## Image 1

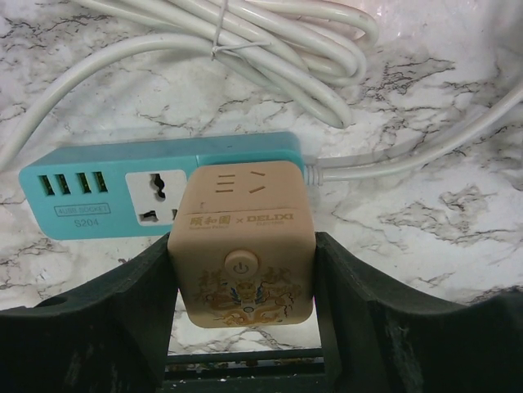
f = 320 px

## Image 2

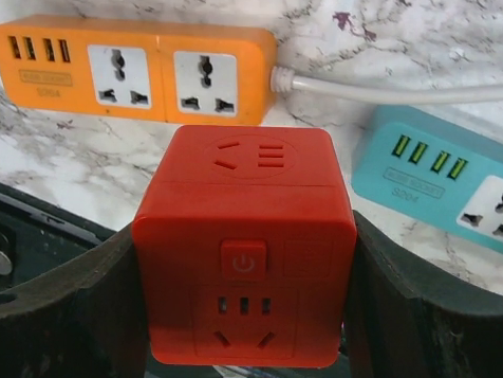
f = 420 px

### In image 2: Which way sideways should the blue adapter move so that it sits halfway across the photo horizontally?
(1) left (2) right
1

